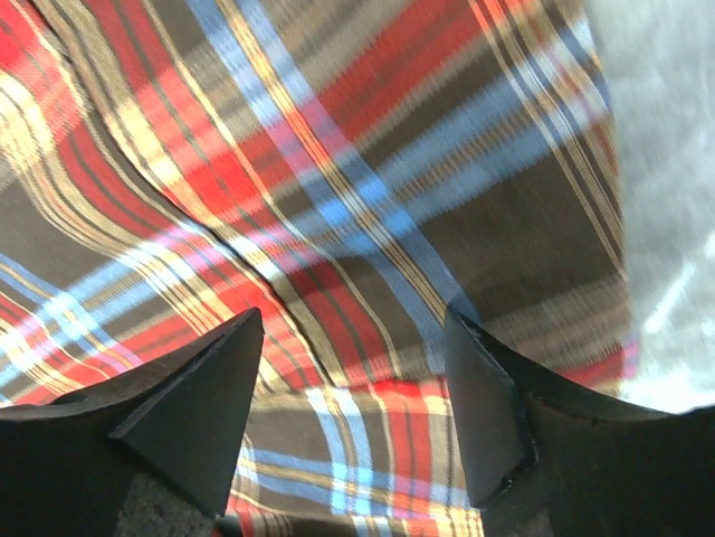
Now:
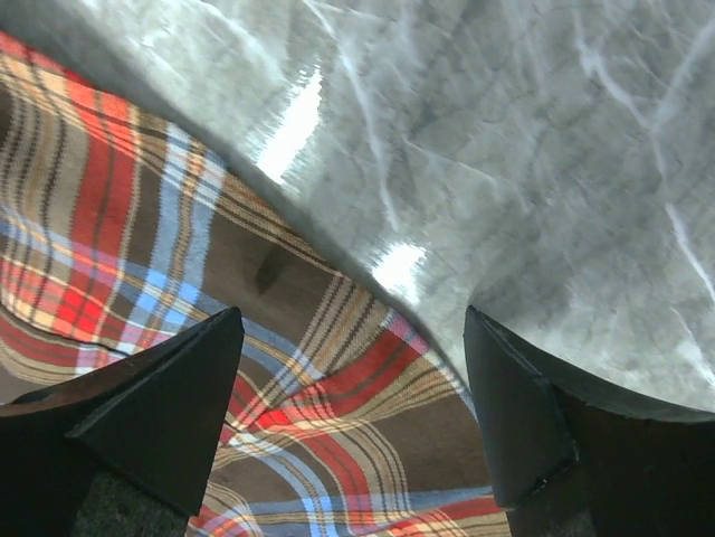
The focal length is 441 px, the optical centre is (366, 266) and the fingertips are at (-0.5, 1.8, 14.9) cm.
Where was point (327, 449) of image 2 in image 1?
[409, 427]
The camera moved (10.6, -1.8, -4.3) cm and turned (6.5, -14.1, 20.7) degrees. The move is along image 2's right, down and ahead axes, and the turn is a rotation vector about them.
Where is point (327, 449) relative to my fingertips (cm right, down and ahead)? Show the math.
Match in image 1: (409, 427)
Lens distortion: small
Corrected for the turn = (409, 427) rotated by (-6.5, 14.1, -20.7) degrees = (599, 450)
Disparity in x = 599 − 327 = 272 px
Pixels from centre = 599 − 366 = 233 px
Depth = (focal length × move right − pixels from centre × move ahead) ÷ disparity = (441 × 10.6 − 233 × (-4.3)) ÷ 272 = (4674.6 − (-1001.9)) ÷ 272 = 5676.5 ÷ 272 = 20.9 cm
Right of the camera = (x − centre x) × depth ÷ focal length = (327 − 366) × 20.9 ÷ 441 = -1.8 cm
Down from the camera = (y − centre y) × depth ÷ focal length = (449 − 266) × 20.9 ÷ 441 = 8.7 cm
Offset = (right, down, depth) − fingertips = (-1.8, 8.7, 20.9) − (-0.5, 1.8, 14.9) = (-1.3, 6.9, 6.0) cm
Between the fingers? no
